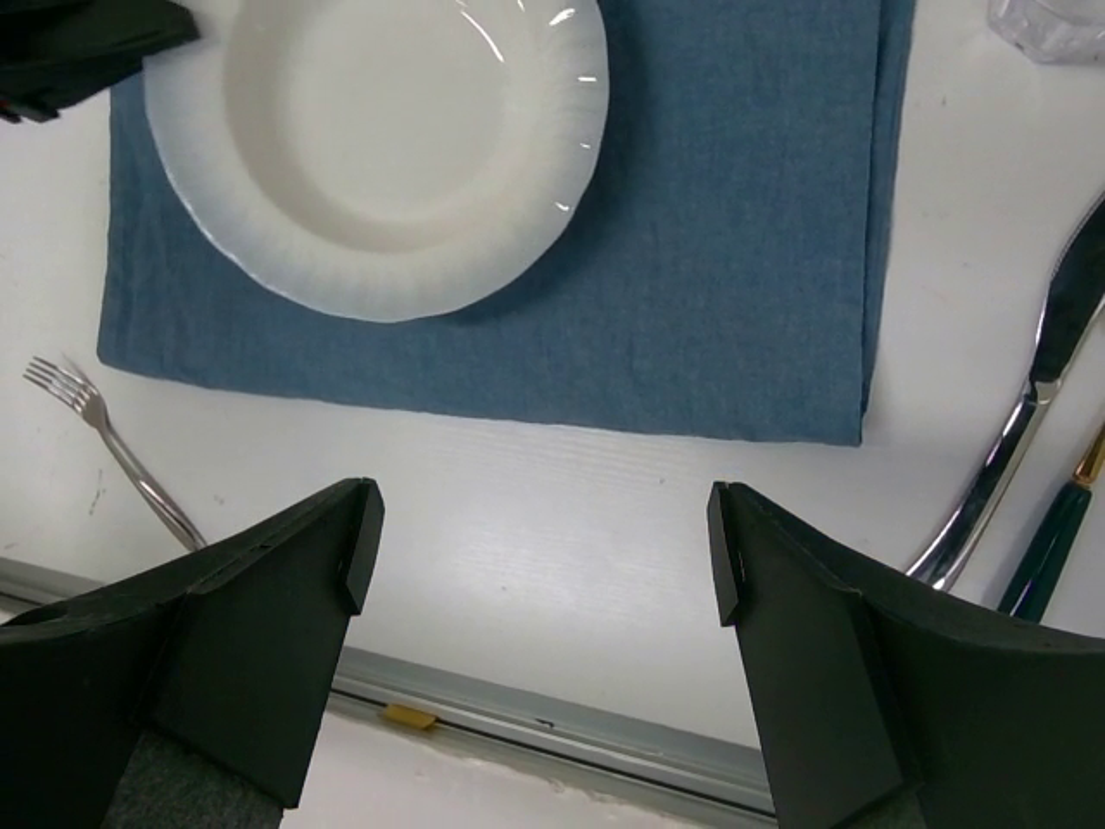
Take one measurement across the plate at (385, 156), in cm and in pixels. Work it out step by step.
Actual size ~ 21.7 cm
Edge pixels: (163, 160), (596, 160)
Size in the image = 596 - 163 = 433 px
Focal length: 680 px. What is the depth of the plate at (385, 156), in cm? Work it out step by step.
Distance from the camera = focal length * actual size / size in the image = 680 * 21.7 / 433 = 34.1 cm
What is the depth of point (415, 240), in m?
0.359
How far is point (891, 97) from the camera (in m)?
0.291
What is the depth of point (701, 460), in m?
0.343
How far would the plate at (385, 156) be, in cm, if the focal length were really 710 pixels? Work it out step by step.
Distance from the camera = focal length * actual size / size in the image = 710 * 21.7 / 433 = 35.6 cm
